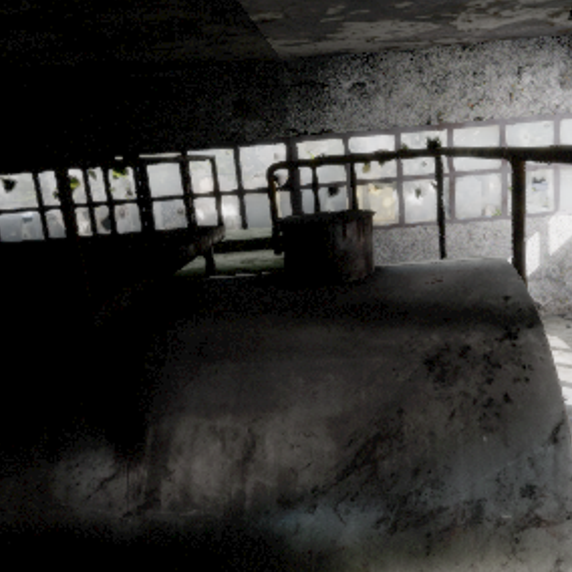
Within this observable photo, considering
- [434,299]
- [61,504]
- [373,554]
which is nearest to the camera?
[373,554]

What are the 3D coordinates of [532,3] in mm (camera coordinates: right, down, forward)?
(4389, -4965, 11165)

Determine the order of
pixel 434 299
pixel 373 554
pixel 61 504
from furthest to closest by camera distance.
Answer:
1. pixel 434 299
2. pixel 61 504
3. pixel 373 554

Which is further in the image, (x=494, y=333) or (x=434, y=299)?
(x=434, y=299)

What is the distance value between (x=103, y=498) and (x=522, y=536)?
2445 mm

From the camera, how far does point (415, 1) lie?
10.4 metres

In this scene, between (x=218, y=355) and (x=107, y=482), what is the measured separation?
3.30 feet

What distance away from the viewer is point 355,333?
422 cm

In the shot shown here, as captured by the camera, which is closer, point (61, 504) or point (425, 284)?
point (61, 504)

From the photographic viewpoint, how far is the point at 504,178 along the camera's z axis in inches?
628

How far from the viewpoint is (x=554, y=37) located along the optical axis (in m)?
15.1

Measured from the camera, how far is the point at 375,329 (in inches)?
166

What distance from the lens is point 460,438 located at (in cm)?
370

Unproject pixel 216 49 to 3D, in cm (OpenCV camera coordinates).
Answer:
(-136, -487, 1361)

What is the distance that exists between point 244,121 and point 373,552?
1394cm

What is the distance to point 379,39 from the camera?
45.3 ft

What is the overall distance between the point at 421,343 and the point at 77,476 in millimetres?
2258

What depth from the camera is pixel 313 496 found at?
12.2 ft

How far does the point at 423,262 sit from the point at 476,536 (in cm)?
223

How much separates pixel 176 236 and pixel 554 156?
3.52 metres

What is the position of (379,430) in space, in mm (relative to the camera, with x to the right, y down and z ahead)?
(575, 865, 3792)

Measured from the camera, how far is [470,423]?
3729 millimetres

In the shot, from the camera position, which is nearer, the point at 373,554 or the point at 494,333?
the point at 373,554
